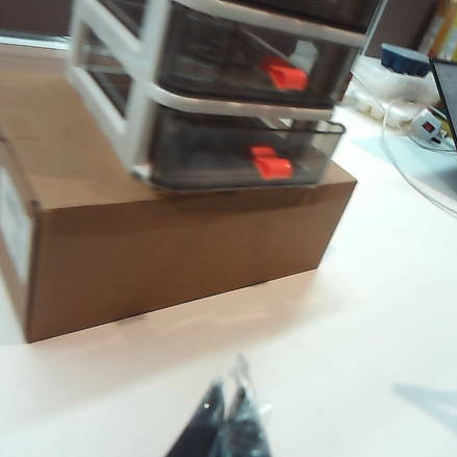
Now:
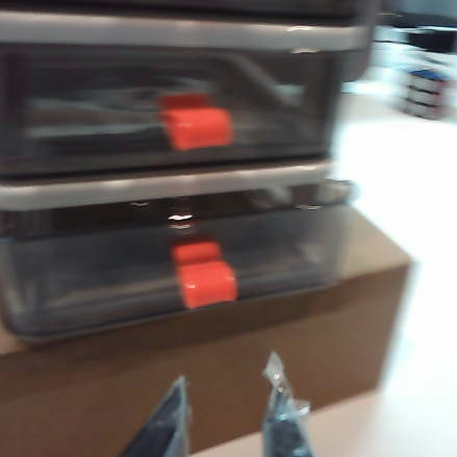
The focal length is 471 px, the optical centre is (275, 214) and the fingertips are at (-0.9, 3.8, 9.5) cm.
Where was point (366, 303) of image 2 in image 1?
[330, 202]
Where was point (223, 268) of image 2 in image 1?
[280, 161]
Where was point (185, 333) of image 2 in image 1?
[238, 203]
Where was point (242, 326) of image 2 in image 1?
[267, 204]
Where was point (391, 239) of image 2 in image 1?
[344, 168]
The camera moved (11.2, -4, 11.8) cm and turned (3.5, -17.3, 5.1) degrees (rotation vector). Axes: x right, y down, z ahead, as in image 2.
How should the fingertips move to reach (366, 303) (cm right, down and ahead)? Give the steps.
Same point in image 1: (330, 202)
Lens distortion: small
With the camera's turn undone = (330, 202) rotated by (-3.5, 17.3, -5.1) degrees = (484, 219)
Disparity in x = 484 - 366 = 118 px
Pixels from centre = 484 - 275 = 209 px
Depth = (focal length * move right - pixels from centre * move ahead) / disparity = (471 * 11.2 - 209 * 11.8) / 118 = (5275.2 - 2466.2) / 118 = 2809 / 118 = 23.8 cm
Right of the camera = (x - centre x) * depth / focal length = (366 - 275) * 23.8 / 471 = 4.6 cm
Down from the camera = (y - centre y) * depth / focal length = (303 - 214) * 23.8 / 471 = 4.5 cm
From the fingertips = (right, down, depth) - fingertips = (4.6, 4.5, 23.8) - (-0.9, 3.8, 9.5) = (5.5, 0.7, 14.3) cm
Between the fingers? no
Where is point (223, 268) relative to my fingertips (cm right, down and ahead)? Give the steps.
Same point in image 1: (280, 161)
Lens distortion: small
With the camera's turn undone = (280, 161) rotated by (-3.5, 17.3, -5.1) degrees = (423, 181)
Disparity in x = 423 - 223 = 200 px
Pixels from centre = 423 - 275 = 148 px
Depth = (focal length * move right - pixels from centre * move ahead) / disparity = (471 * 11.2 - 148 * 11.8) / 200 = (5275.2 - 1746.4) / 200 = 3528.8 / 200 = 17.6 cm
Right of the camera = (x - centre x) * depth / focal length = (223 - 275) * 17.6 / 471 = -1.9 cm
Down from the camera = (y - centre y) * depth / focal length = (268 - 214) * 17.6 / 471 = 2.0 cm
From the fingertips = (right, down, depth) - fingertips = (-1.9, 2.0, 17.6) - (-0.9, 3.8, 9.5) = (-1.0, -1.8, 8.1) cm
Between the fingers? no
